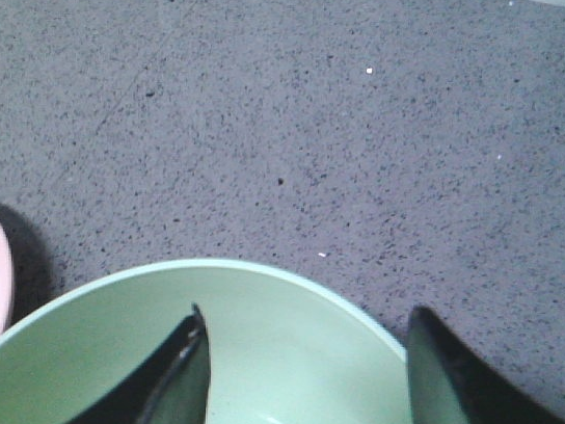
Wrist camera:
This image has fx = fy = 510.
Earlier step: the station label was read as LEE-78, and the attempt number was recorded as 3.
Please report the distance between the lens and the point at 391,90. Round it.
Around 36 cm.
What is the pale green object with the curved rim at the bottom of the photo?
A plate or shallow bowl
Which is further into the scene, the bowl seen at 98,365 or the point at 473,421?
Looks like the bowl seen at 98,365.
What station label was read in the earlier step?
The station label was read as LEE-78.
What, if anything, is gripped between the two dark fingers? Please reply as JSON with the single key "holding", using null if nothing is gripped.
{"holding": null}
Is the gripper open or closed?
The gripper is open.
